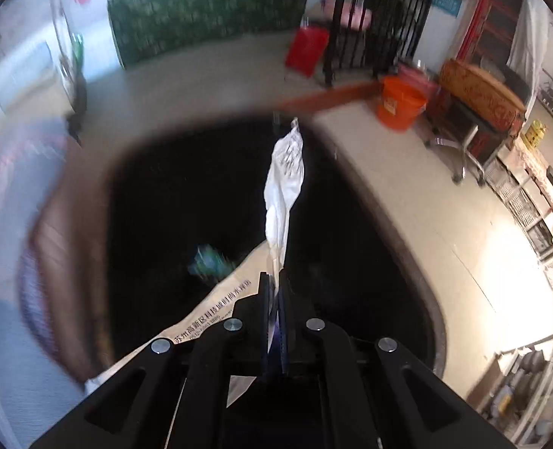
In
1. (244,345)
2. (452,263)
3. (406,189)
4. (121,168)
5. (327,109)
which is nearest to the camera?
(244,345)

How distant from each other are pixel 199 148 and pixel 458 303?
41.46 inches

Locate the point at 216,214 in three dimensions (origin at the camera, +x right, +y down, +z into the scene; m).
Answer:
(-0.086, -0.014, 0.327)

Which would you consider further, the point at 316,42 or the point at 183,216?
the point at 316,42

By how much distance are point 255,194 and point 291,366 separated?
270 mm

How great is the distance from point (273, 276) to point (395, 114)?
1.42 m

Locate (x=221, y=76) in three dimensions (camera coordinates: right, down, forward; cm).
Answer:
(-34.2, -91.8, 120.4)

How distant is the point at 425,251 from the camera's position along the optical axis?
2.714ft

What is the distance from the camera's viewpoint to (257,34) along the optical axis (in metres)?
1.75

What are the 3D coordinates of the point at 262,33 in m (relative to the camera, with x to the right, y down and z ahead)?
(-0.137, -1.927, 1.771)

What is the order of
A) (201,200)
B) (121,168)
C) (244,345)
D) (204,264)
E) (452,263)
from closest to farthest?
(244,345) < (121,168) < (201,200) < (204,264) < (452,263)

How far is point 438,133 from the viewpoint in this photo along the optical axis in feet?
4.22

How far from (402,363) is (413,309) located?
0.09 meters

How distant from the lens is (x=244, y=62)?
4.370 feet

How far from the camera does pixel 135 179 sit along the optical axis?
0.649ft

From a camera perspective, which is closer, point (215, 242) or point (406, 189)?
point (215, 242)

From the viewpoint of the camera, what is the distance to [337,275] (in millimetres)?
237

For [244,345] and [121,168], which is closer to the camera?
[244,345]

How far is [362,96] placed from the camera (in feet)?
4.37

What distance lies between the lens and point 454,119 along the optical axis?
116.4 centimetres

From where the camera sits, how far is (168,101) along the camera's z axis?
1050mm

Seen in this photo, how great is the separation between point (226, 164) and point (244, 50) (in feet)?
5.93

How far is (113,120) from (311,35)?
1.25 metres
